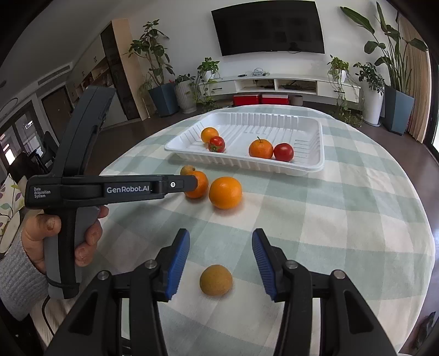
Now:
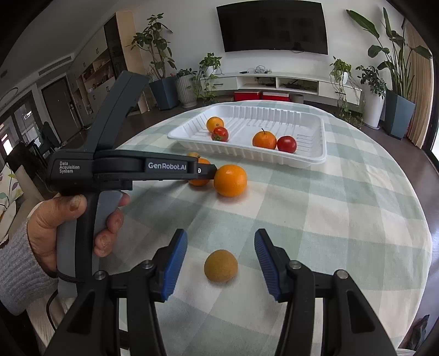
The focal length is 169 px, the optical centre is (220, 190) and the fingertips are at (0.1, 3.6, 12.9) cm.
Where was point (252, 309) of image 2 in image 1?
[247, 321]
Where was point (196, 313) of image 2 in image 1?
[193, 325]
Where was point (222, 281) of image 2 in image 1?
[217, 295]
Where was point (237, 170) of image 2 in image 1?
[231, 182]
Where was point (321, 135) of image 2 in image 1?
[319, 141]
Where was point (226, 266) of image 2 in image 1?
[220, 281]
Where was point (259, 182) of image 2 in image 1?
[255, 193]
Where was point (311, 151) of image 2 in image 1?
[309, 157]
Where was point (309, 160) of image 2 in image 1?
[306, 169]
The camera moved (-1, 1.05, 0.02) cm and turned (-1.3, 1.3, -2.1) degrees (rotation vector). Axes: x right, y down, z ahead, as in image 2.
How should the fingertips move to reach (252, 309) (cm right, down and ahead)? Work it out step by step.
Same point in image 1: (247, 321)
Lens distortion: too large to triangulate
Depth by eye ~ 10.9 cm
Right of the camera ~ 2.6 cm
Down from the camera ~ 9.6 cm
From the fingertips = (right, down, depth) - fingertips = (2.6, 9.6, 10.9) - (0.1, 3.6, 12.9) = (2.5, 6.0, -2.0) cm
Between the fingers? no
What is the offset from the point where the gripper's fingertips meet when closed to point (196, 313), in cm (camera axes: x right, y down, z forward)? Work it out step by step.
Same point in image 1: (193, 325)
Lens distortion: too large to triangulate
Depth by eye ~ 11.2 cm
Right of the camera ~ -2.0 cm
Down from the camera ~ 10.2 cm
From the fingertips = (right, down, depth) - fingertips = (-2.0, 10.2, 11.2) - (0.1, 3.6, 12.9) = (-2.1, 6.6, -1.7) cm
Between the fingers? no
